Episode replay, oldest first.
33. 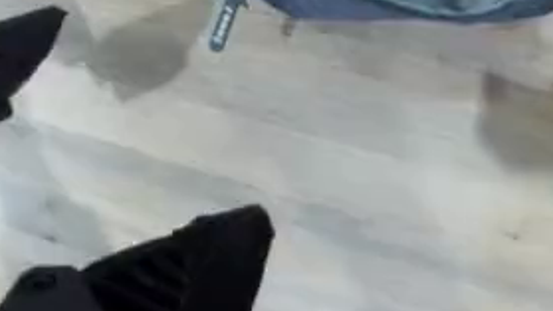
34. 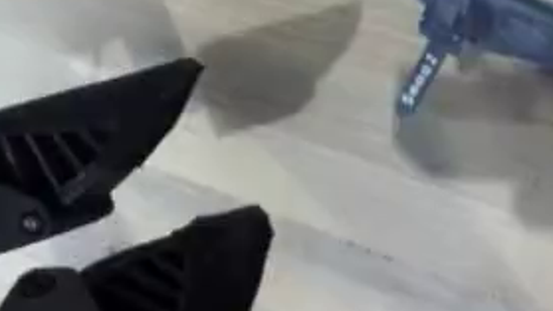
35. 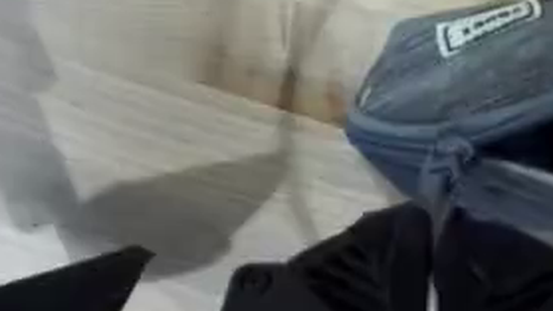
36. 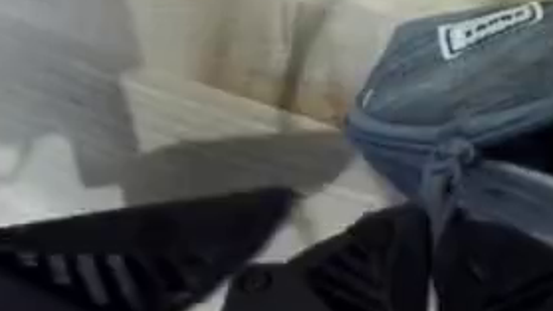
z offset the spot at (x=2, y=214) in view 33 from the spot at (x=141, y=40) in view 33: 0.098 m
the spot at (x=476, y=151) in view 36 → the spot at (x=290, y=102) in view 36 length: 0.125 m
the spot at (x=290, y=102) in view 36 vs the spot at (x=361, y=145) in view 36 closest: the spot at (x=361, y=145) in view 36
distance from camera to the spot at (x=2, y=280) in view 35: 0.370 m
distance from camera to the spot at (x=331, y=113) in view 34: 0.359 m
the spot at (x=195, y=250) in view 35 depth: 0.340 m
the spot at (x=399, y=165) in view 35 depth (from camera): 0.218 m
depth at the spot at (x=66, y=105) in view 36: 0.343 m
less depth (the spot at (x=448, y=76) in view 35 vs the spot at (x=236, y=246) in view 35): the spot at (x=448, y=76) in view 35
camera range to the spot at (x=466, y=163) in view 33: 0.430 m
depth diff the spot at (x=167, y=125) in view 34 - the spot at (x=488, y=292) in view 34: -0.105 m
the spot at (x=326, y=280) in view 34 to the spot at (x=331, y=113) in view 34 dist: 0.093 m
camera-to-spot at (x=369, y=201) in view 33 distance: 0.466 m
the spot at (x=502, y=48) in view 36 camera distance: 0.214 m
